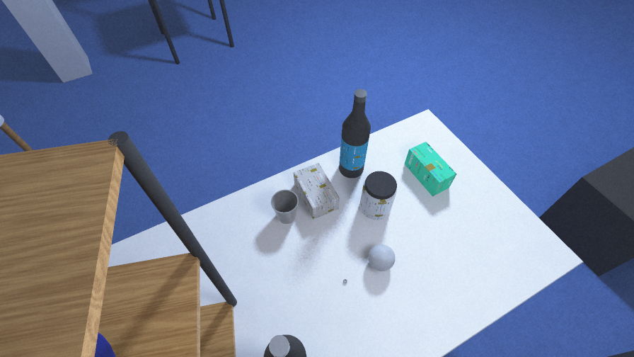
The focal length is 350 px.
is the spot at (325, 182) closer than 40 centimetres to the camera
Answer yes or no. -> no
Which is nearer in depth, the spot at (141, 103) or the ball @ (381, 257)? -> the ball @ (381, 257)
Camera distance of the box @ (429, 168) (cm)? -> 100.2 centimetres
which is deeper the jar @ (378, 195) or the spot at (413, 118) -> the spot at (413, 118)
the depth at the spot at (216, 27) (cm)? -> 257.6 centimetres
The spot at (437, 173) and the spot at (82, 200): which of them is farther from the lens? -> the spot at (437, 173)
